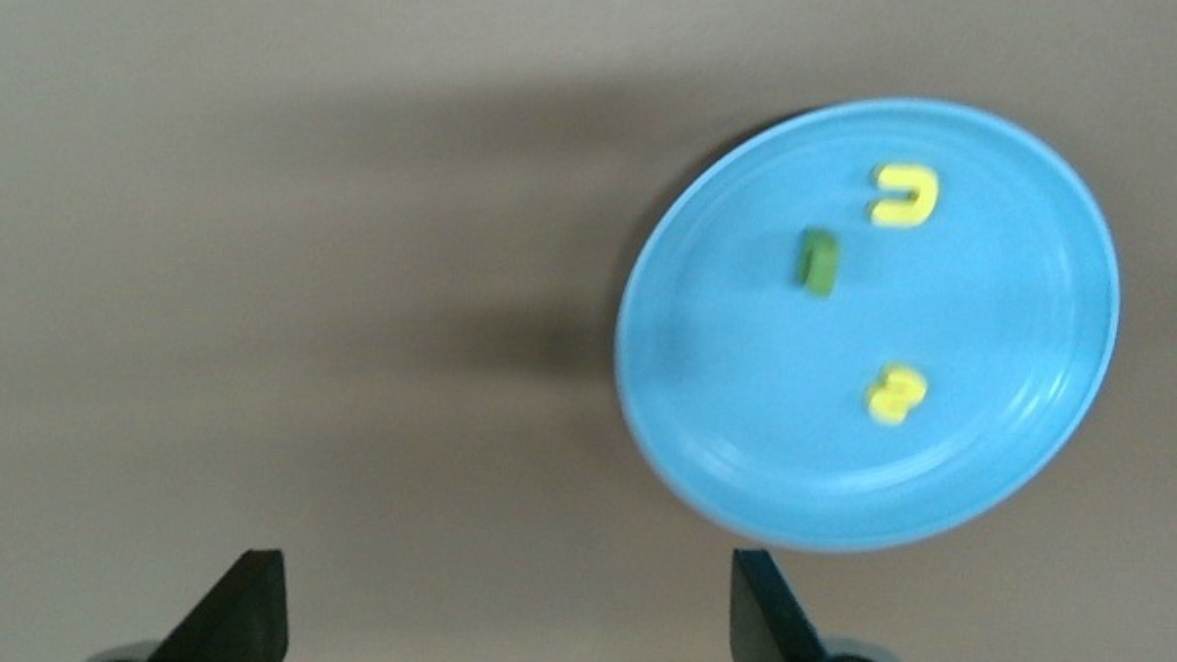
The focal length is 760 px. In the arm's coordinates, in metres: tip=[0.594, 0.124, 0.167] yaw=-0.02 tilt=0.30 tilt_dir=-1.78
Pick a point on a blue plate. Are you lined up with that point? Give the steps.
Blue plate: at (754, 379)
Spot straight below the gripper: (555, 276)
Error right in the picture ~ 0.086 m
Error up in the picture ~ -0.046 m
Picture right, in the arm's axes = (cos(yaw), sin(yaw)) = (cos(-0.02), sin(-0.02)) = (1.000, -0.020)
Picture up, in the arm's axes = (-sin(yaw), cos(yaw)) = (0.020, 1.000)
Move = error right * picture right + error up * picture up = 0.086 * (1.000, -0.020) + (-0.046) * (0.020, 1.000) = (0.085, -0.048) m
New position = tip + move = (0.594, 0.124) + (0.085, -0.048) = (0.679, 0.076) m
Distance to move = sqrt(0.085**2 + (-0.048)**2) = 0.098 m
Lined up (within 0.02 m)? 0.098 >= 0.02, so no
